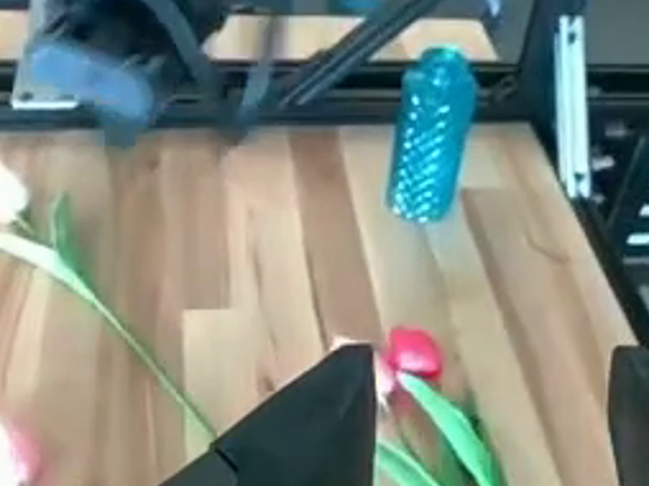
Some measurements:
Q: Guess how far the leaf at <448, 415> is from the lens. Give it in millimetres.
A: 500 mm
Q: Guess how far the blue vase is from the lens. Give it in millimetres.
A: 585 mm
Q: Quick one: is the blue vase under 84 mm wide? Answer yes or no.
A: yes
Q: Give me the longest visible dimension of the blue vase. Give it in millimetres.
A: 136 mm
